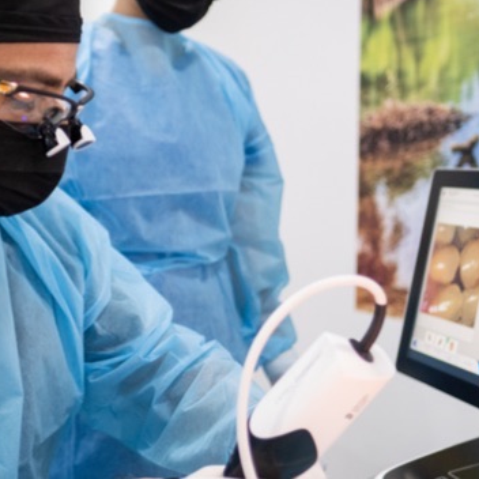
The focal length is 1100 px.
Along the viewing direction, how far away is the surface at x=357, y=63? In metres, please. Leave out the unit.
1.93
depth from camera for the gown sleeve at x=260, y=233
In metres, please. Leave out the unit.
1.70
Which is closer to where the photo was taken from, the blue disposable gown at x=183, y=177 or the white scanner handpiece?
white scanner handpiece
Could you estimate how far the surface at x=460, y=301 is from the camera? In metres, please. Leave out the unit.
1.16
depth of the surface at x=134, y=71
In metres, please. Leave out the unit.
1.60
